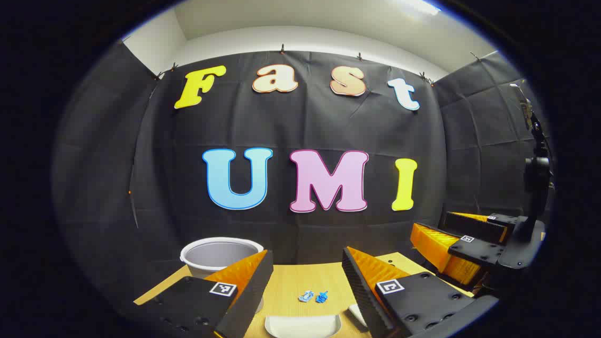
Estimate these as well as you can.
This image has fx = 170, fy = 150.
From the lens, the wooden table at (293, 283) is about 53.8cm away.
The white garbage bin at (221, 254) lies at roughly 42.9cm from the camera.
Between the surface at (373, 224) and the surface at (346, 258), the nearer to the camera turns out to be the surface at (346, 258).
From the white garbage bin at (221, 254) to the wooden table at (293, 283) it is 33.2cm.
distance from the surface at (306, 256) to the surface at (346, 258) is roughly 72.6cm
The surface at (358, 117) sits 82.8cm from the camera.
